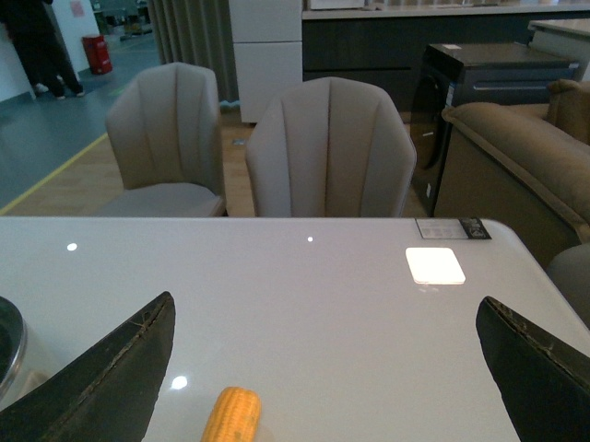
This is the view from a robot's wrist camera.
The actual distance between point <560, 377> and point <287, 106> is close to 99.7 centimeters.
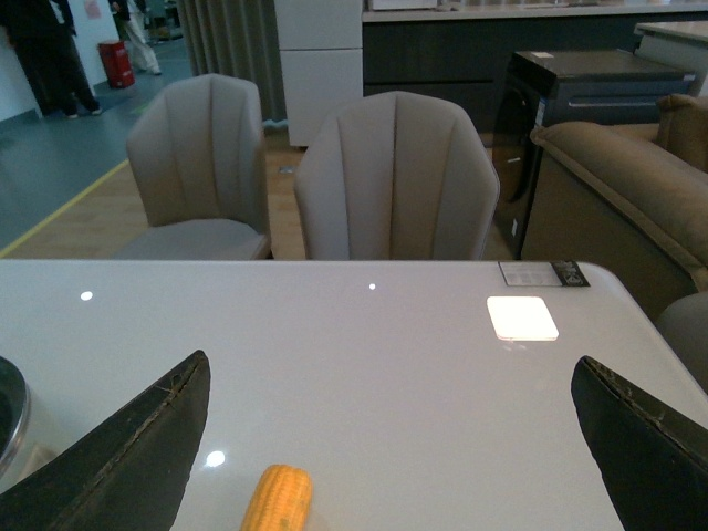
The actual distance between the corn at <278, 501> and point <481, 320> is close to 42.2 centimeters.
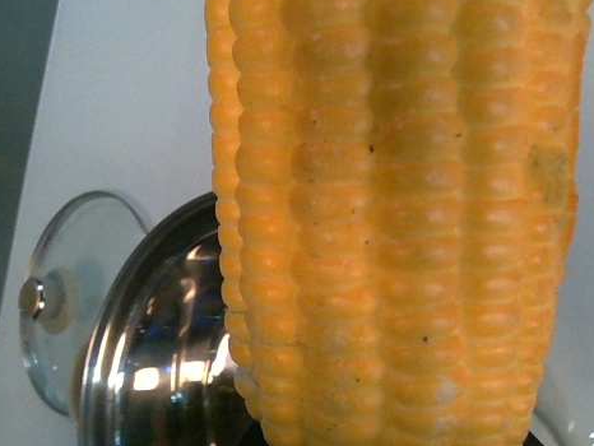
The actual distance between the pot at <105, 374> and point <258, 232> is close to 28.7 centimeters.
